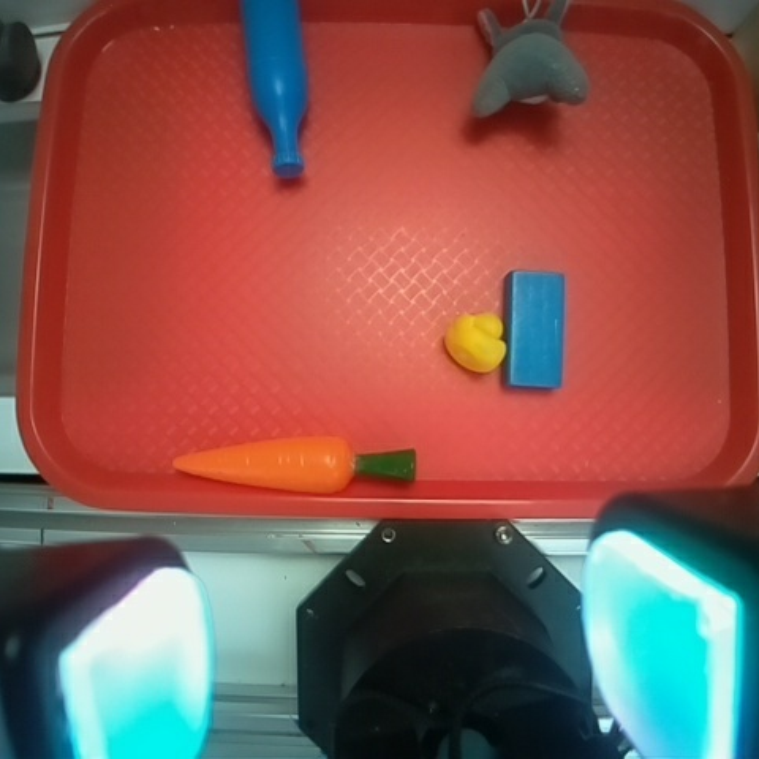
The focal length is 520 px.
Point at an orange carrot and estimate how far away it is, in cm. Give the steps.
Location: (279, 465)
Edge pixels: (174, 465), (415, 465)
Apparent span = 415 - 174 = 241 px
True span: about 12.4 cm
Depth = focal length * true span / apparent span = 520 * 12.4 / 241 = 26.8 cm
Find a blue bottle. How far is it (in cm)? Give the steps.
Location: (274, 81)
Edge pixels: (250, 91), (308, 84)
Apparent span = sqrt((308 - 250)^2 + (91 - 84)^2) = 58 px
True span: about 3.1 cm
Depth = focal length * true span / apparent span = 520 * 3.1 / 58 = 27.8 cm
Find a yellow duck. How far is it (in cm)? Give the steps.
Location: (475, 342)
Edge pixels: (445, 347), (505, 341)
Apparent span = sqrt((505 - 445)^2 + (347 - 341)^2) = 60 px
True span: about 3.1 cm
Depth = focal length * true span / apparent span = 520 * 3.1 / 60 = 26.9 cm
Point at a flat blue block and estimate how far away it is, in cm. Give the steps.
Location: (535, 328)
Edge pixels: (535, 272), (535, 388)
Apparent span = 388 - 272 = 116 px
True span: about 6.0 cm
Depth = focal length * true span / apparent span = 520 * 6.0 / 116 = 26.9 cm
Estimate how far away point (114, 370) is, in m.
0.278
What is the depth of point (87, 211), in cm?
28.2
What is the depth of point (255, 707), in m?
0.272
